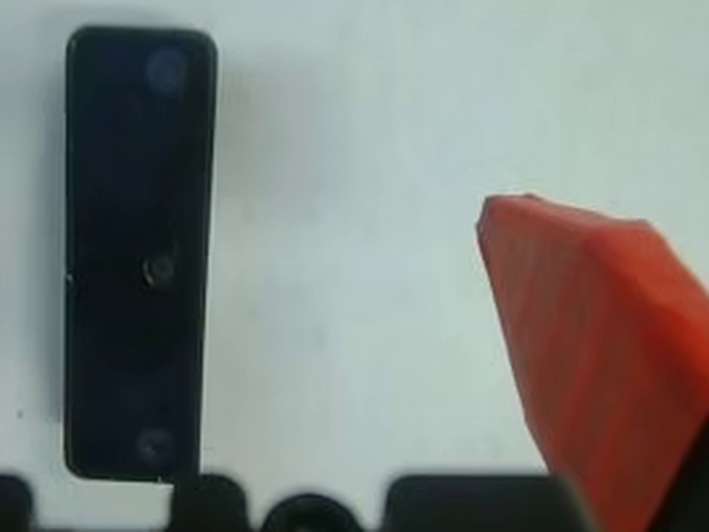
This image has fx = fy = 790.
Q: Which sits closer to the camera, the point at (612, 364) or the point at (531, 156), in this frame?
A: The point at (612, 364).
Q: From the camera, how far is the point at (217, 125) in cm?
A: About 15.1 cm.
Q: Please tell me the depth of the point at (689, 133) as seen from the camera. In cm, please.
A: About 16.4 cm.
